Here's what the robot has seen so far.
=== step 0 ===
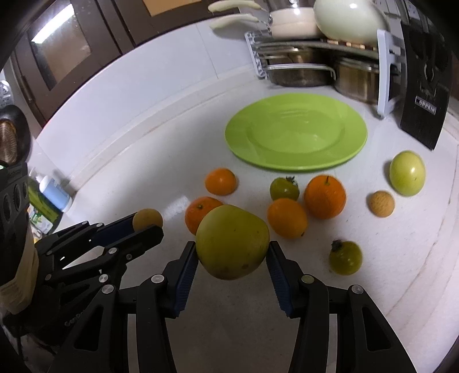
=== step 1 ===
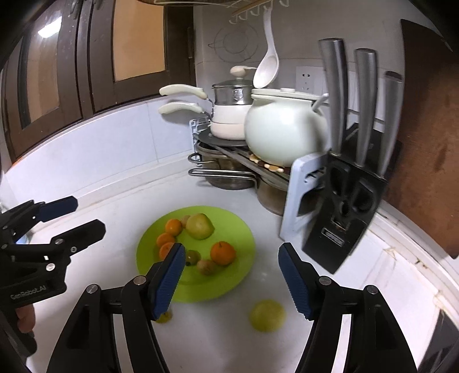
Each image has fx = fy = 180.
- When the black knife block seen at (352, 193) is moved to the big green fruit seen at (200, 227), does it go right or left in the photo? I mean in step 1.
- Left.
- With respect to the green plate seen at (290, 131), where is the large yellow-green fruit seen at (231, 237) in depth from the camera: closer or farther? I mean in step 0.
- Closer.
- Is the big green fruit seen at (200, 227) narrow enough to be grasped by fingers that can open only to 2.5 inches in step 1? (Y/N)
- Y.
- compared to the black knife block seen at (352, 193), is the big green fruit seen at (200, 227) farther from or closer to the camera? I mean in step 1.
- Farther.
